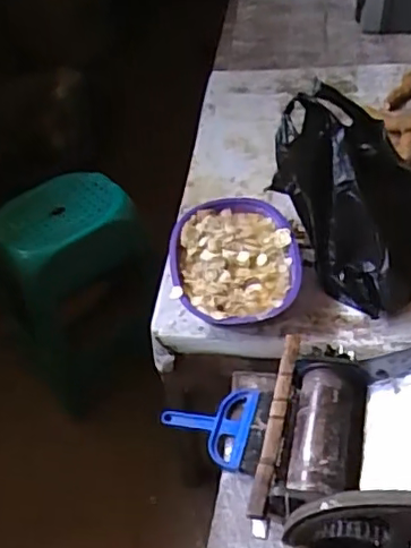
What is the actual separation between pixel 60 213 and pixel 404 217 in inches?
31.69

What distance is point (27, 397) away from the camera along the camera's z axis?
1731 millimetres

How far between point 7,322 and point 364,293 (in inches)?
42.83

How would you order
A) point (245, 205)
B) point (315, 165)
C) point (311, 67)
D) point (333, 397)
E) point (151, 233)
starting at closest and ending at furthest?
point (333, 397) → point (315, 165) → point (245, 205) → point (151, 233) → point (311, 67)

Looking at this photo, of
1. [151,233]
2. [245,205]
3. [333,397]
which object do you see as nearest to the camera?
[333,397]

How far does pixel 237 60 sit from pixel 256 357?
97.0 centimetres

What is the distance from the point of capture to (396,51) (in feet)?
5.897

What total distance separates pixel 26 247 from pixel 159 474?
63.0 cm

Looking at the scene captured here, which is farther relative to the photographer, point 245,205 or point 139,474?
point 139,474

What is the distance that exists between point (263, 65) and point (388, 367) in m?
1.223

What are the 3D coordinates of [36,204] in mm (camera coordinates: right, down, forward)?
(-406, -167, 1544)

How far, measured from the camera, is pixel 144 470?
5.026ft

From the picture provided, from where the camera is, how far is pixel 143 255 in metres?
1.526

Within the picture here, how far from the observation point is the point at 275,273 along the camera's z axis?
43.19 inches

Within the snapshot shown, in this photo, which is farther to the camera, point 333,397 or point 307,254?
point 307,254

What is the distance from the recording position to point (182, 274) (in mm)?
1120

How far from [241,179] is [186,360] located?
1.473ft

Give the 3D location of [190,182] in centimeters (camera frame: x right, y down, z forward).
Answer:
(-3.2, -19.4, 139.3)

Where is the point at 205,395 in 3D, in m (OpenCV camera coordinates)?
(0.000, 0.236, 1.236)

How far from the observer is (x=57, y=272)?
1685mm

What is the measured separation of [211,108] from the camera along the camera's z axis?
162.4 centimetres

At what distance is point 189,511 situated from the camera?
146.2cm

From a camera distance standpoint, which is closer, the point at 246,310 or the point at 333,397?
the point at 333,397
